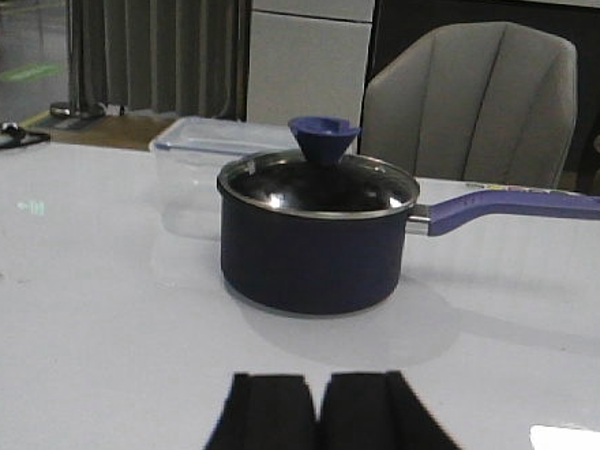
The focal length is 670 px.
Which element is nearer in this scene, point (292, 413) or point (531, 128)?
point (292, 413)

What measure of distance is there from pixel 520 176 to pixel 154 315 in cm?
116.7

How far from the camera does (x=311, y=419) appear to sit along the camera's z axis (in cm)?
9.8

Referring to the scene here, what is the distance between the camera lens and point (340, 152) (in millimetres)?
563

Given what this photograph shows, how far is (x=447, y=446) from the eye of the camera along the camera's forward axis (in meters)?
0.091

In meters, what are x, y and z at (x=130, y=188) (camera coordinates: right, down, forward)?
(-0.197, -0.042, 0.785)

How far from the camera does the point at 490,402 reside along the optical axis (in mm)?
454

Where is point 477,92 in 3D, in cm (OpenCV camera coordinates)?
(41.9, -31.3, 159.3)

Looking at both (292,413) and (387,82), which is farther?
(387,82)

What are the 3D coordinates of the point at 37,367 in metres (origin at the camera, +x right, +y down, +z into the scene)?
(-0.174, 0.095, 0.447)

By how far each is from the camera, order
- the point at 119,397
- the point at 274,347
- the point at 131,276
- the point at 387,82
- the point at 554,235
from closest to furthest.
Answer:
1. the point at 119,397
2. the point at 274,347
3. the point at 131,276
4. the point at 554,235
5. the point at 387,82

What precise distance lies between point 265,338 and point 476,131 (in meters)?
1.224

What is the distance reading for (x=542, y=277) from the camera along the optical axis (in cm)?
65.3

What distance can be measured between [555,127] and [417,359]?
1.071m

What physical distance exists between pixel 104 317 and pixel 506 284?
363mm

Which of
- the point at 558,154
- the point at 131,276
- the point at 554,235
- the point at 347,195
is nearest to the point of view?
the point at 347,195

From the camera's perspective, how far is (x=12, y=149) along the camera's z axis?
0.879 metres

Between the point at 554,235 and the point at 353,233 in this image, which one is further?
the point at 554,235

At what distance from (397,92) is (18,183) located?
1.021 meters

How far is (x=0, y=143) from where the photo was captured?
87.3 cm

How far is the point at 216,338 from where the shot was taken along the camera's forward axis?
0.498 meters

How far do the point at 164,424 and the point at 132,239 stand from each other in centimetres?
28.2

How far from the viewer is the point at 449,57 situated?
5.224ft
